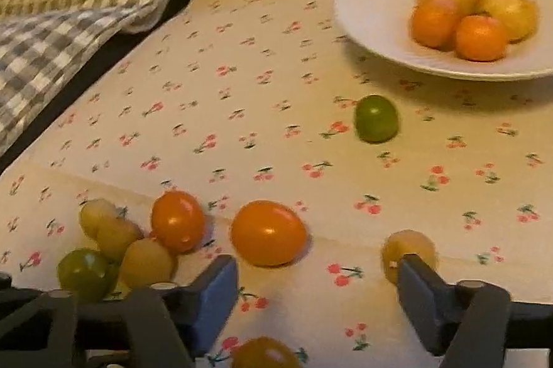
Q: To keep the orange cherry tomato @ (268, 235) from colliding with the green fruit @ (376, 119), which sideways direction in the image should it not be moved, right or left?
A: right
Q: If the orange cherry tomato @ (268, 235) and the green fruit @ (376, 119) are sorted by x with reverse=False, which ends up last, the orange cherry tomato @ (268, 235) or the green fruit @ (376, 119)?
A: the green fruit
